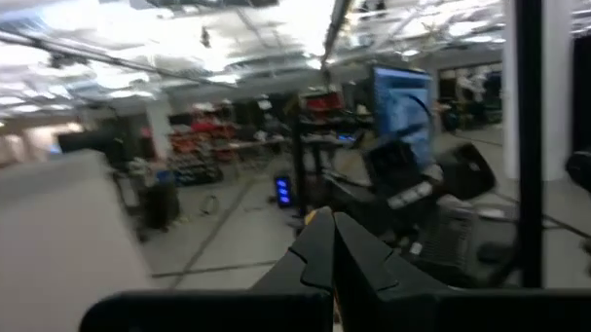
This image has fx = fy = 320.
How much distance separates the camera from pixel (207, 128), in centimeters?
560.1 centimeters or so.
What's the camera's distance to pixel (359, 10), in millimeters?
Around 5114 millimeters.
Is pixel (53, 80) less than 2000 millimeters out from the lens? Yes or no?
no
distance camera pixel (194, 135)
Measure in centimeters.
Looks like 557.4 centimeters.
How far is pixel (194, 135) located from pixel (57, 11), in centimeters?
About 262.3 centimeters apart.
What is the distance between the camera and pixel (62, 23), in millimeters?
The depth is 3495 millimeters.
